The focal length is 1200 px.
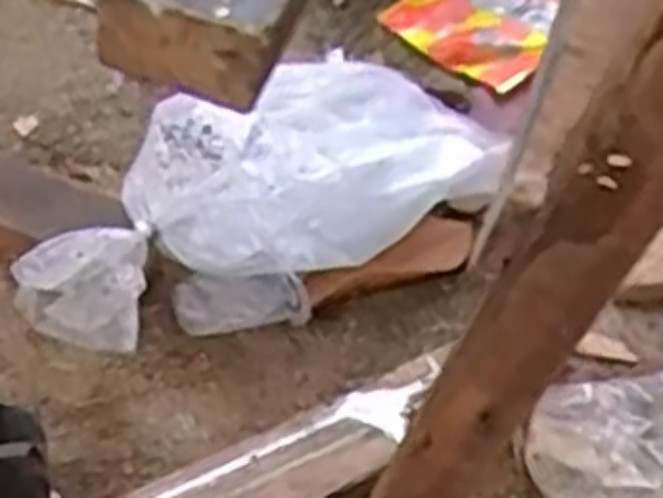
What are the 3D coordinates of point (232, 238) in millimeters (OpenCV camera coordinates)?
(-65, -7, 791)

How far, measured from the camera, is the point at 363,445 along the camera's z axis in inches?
30.35

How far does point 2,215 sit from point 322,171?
244mm

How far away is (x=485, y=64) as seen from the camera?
1.097m

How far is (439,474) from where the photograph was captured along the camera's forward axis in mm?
600

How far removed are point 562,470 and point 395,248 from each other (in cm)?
19.6

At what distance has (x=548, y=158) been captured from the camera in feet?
1.611

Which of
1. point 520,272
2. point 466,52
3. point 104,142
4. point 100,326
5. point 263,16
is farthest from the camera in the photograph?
point 466,52

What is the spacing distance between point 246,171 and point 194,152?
44mm

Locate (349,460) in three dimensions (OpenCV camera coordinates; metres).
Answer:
(0.012, 0.135, 0.760)

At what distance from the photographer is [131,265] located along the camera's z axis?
77.8cm

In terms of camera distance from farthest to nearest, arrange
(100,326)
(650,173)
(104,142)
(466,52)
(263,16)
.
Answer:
(466,52)
(104,142)
(100,326)
(650,173)
(263,16)

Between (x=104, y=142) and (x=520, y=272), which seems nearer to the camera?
(x=520, y=272)

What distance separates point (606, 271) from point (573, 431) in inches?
15.11

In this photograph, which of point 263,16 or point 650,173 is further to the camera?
point 650,173

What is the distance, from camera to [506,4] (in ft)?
3.706

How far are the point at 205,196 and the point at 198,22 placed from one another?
1.385 ft

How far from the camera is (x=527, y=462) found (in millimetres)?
808

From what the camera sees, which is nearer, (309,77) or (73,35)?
(309,77)

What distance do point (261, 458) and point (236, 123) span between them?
0.224 m

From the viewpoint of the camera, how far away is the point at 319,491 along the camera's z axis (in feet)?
2.429

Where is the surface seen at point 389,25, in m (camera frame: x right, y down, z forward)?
(0.051, -0.199, 1.110)

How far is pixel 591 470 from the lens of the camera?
2.660ft
